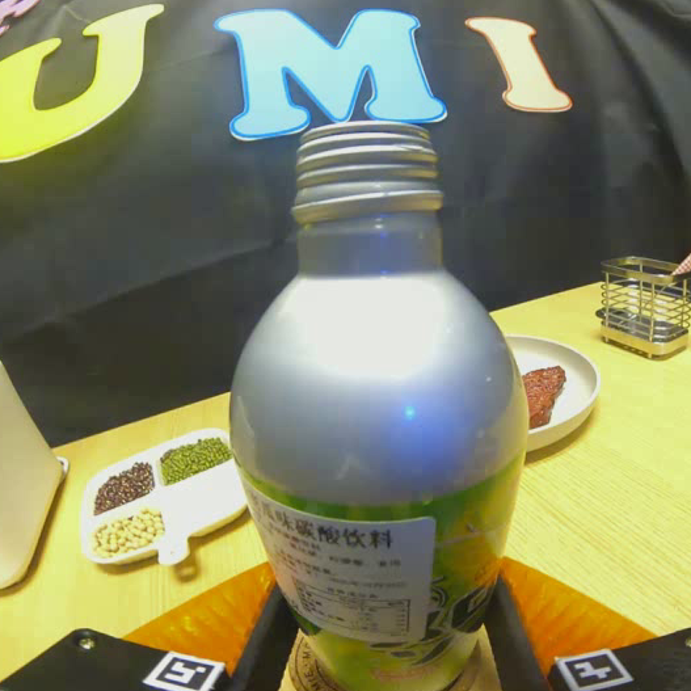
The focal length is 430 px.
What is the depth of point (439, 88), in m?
0.50
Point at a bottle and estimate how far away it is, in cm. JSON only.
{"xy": [376, 399], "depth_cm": 6.9}
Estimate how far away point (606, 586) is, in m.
0.17
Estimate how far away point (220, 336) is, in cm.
51.2
